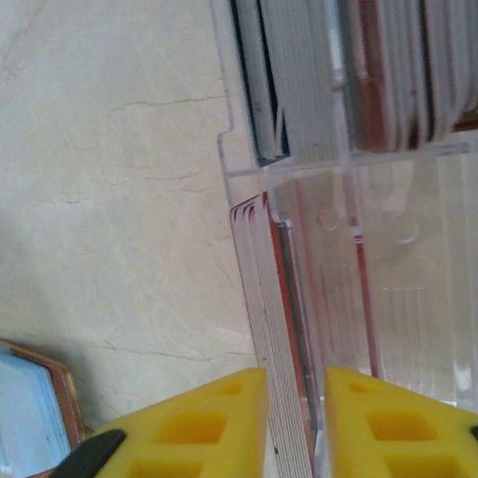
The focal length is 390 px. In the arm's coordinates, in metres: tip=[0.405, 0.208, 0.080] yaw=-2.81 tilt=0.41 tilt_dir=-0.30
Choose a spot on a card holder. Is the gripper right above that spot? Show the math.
Card holder: pixel (20, 418)
Where the gripper would land: (345, 302)
Gap right in the picture ≈ -0.194 m
Gap up in the picture ≈ -0.098 m
Picture right, in the arm's axes = (cos(yaw), sin(yaw)) = (cos(-2.81), sin(-2.81)) = (-0.946, -0.326)
Picture up, in the arm's axes = (-sin(yaw), cos(yaw)) = (0.326, -0.946)
Move = gap right × picture right + gap up × picture up = -0.194 × (-0.946, -0.326) + (-0.098) × (0.326, -0.946) = (0.152, 0.156) m
New position = tip + move = (0.405, 0.208) + (0.152, 0.156) = (0.557, 0.364) m
Distance to move = √(0.152² + 0.156²) = 0.218 m
Lined up (within 0.02 m)? 0.218 ≥ 0.02, so no
